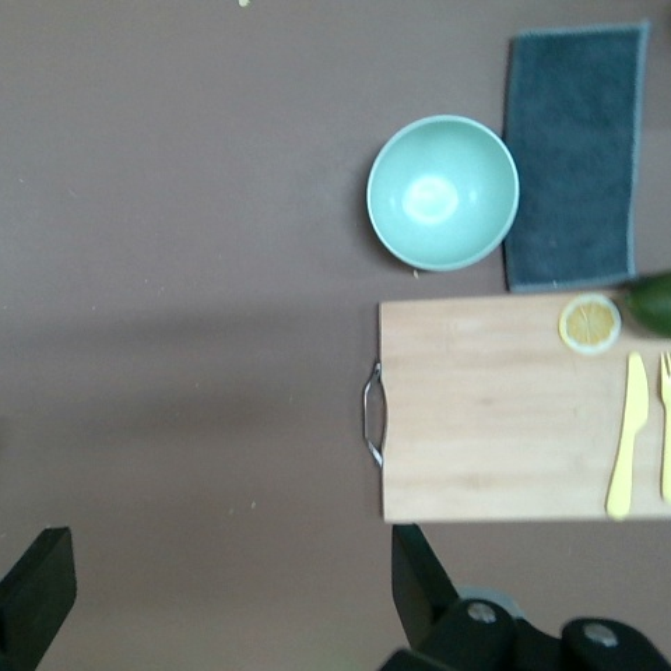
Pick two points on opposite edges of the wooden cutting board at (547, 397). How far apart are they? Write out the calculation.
Actual size ≈ 23.8 cm
Opposite edges: (546, 295), (549, 519)
Size in the image = √((549 - 546)² + (519 - 295)²) = 224 px
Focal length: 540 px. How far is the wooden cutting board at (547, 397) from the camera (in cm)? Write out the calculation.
Distance = focal length × actual size / size in the image = 540 × 23.8 / 224 = 57.4 cm
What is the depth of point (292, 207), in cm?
54.2
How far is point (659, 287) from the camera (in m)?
0.48
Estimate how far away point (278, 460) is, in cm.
58.9
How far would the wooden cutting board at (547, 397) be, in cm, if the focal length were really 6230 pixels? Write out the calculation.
Distance = focal length × actual size / size in the image = 6230 × 23.8 / 224 = 661.9 cm
